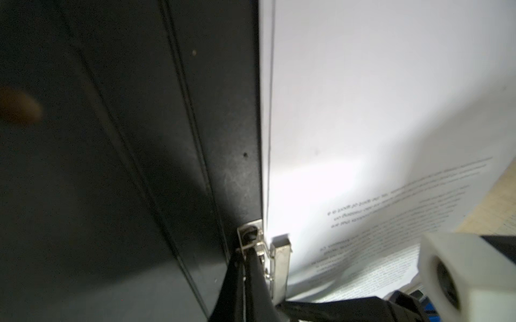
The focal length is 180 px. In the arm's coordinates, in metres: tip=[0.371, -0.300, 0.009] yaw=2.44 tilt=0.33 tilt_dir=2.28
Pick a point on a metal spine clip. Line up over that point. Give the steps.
Metal spine clip: at (280, 251)
Where the gripper would land: (245, 252)
Error right in the image ≈ 0.018 m
Error up in the image ≈ -0.002 m
Image right, in the arm's axes = (cos(yaw), sin(yaw)) = (cos(2.44), sin(2.44)) = (-0.764, 0.645)
Image up, in the arm's axes = (-sin(yaw), cos(yaw)) = (-0.645, -0.764)
Move = error right × image right + error up × image up = 0.018 × (-0.764, 0.645) + (-0.002) × (-0.645, -0.764) = (-0.012, 0.013) m
Goal = tip + move = (0.371, -0.300) + (-0.012, 0.013) = (0.359, -0.287) m
Distance to move = √((-0.012)² + 0.013²) = 0.018 m
Lined up to begin with (within 0.02 m)? 0.018 < 0.02, so yes
